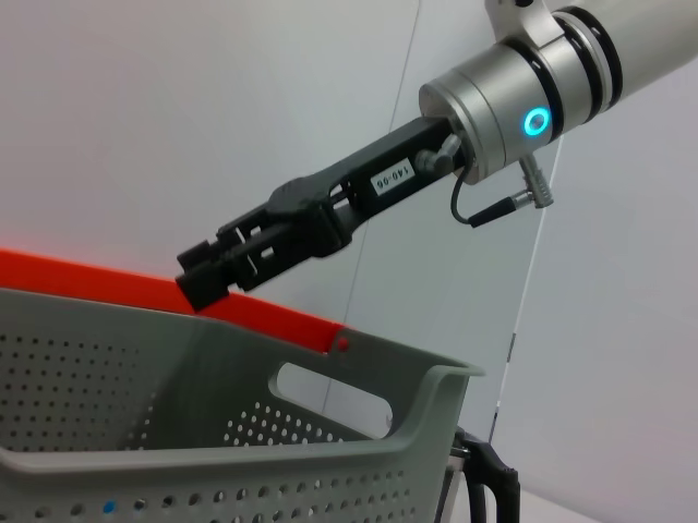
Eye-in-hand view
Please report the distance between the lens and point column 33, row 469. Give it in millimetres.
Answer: 179 mm.
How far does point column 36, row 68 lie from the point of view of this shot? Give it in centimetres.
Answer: 40.9 cm.
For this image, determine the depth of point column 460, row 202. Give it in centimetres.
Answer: 79.4 cm.
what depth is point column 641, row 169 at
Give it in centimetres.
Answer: 89.7 cm.
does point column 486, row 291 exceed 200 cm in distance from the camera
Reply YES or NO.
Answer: NO.
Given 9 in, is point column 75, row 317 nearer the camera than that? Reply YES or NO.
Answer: NO.
